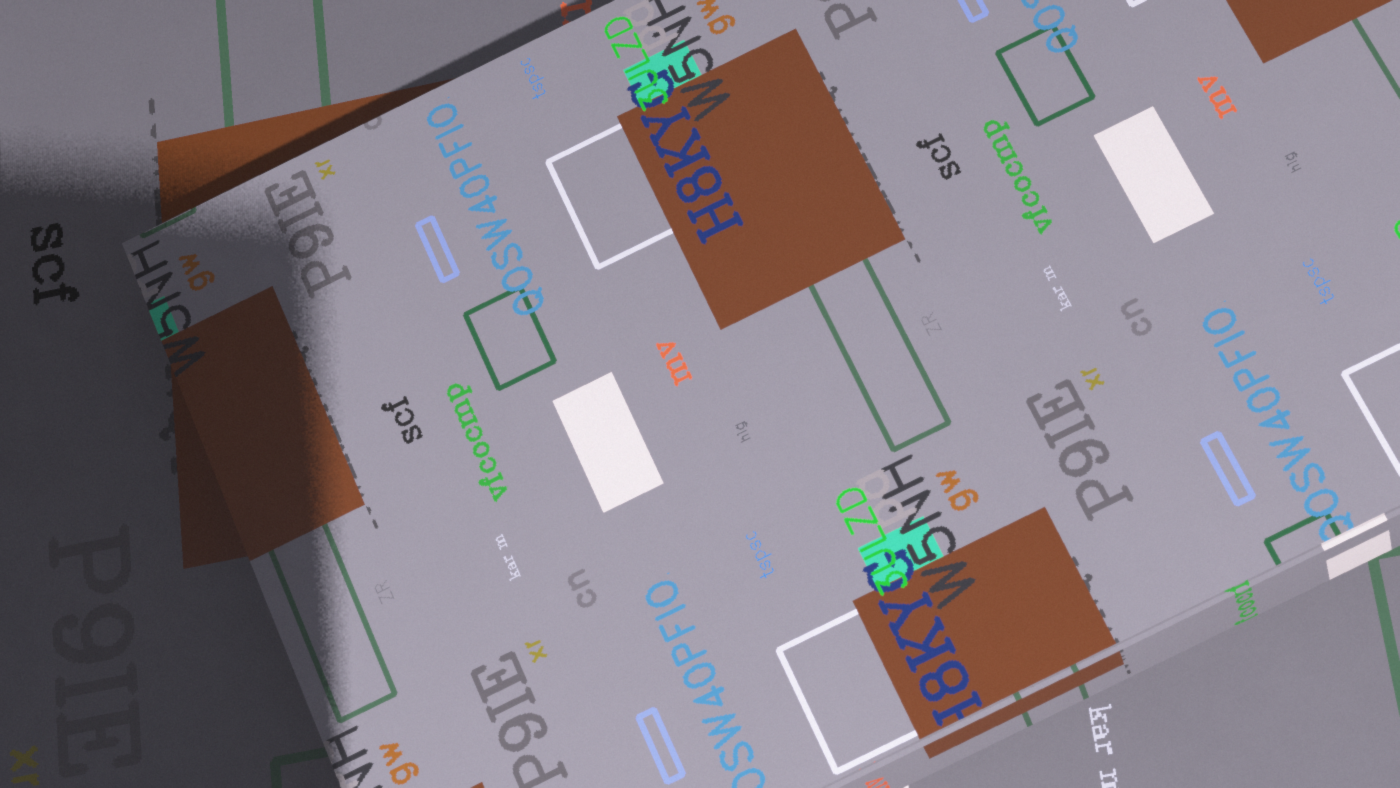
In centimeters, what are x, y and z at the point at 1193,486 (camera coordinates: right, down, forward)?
(8.2, 1.5, 63.2)

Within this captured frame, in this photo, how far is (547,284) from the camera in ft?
2.209

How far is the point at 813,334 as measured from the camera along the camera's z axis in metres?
0.658

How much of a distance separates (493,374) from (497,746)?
69 mm

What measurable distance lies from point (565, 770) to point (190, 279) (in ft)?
0.399

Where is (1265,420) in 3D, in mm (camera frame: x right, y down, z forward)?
(94, 4, 634)

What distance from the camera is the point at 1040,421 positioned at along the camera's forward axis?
0.643 m

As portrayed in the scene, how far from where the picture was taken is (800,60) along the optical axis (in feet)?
2.233

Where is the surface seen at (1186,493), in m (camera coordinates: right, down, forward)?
(0.081, 0.017, 0.632)

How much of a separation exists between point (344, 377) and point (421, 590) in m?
0.044

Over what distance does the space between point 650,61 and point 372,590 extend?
11.0 cm

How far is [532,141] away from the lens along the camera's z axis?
2.250 ft

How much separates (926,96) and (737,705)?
11.6 cm

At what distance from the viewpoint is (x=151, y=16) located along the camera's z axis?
2.402 feet

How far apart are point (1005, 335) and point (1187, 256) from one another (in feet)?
0.111

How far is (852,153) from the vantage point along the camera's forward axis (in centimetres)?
67.1

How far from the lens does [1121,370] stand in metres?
0.643

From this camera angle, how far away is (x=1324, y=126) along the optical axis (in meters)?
0.653
